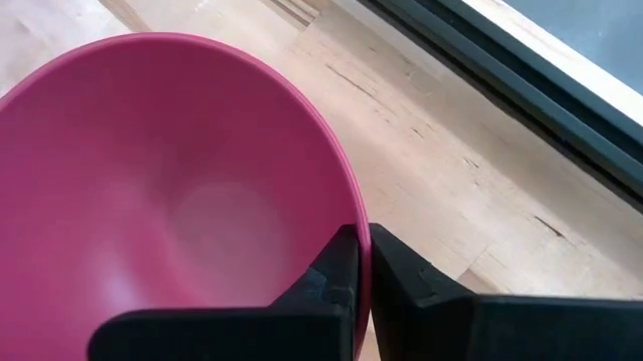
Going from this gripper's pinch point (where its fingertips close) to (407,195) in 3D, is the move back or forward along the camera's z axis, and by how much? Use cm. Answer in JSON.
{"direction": "forward", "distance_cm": 5.5}

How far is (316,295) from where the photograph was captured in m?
0.061

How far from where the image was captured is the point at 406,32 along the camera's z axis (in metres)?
0.172

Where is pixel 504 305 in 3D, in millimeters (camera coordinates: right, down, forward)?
(19, 13, 35)

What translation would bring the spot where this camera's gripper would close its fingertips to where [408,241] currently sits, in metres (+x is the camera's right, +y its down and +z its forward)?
(0.029, 0.011, 0.053)

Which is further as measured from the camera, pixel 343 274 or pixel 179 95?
pixel 179 95

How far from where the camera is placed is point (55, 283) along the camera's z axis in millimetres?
135

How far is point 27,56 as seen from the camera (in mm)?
206

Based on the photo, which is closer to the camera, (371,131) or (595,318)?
(595,318)

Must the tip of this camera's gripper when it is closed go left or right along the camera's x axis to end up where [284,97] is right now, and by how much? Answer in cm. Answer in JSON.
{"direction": "left", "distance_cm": 2.4}

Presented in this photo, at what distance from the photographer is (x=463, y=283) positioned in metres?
0.157

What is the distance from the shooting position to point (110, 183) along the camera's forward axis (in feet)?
0.475

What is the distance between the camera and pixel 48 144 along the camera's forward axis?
12.6cm

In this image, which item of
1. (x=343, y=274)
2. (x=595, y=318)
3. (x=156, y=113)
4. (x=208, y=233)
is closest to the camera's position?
(x=595, y=318)

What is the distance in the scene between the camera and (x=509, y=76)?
0.149 m

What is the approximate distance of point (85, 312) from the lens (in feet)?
0.456

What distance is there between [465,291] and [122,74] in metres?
0.132

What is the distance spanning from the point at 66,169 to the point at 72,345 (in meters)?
0.073

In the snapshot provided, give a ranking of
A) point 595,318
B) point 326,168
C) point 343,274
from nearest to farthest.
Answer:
1. point 595,318
2. point 343,274
3. point 326,168

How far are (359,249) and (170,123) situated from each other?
9.9 cm

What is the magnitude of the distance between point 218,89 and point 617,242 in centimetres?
18.7

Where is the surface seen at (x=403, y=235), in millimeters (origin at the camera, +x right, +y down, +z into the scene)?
(38, 27, 163)

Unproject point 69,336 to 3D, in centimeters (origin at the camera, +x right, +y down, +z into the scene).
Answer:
(-10.7, 6.4, 13.3)

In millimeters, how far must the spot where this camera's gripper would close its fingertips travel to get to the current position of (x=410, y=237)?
62

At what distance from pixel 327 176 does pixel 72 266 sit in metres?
0.120

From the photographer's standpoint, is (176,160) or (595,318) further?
(176,160)

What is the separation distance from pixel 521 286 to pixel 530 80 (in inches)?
3.77
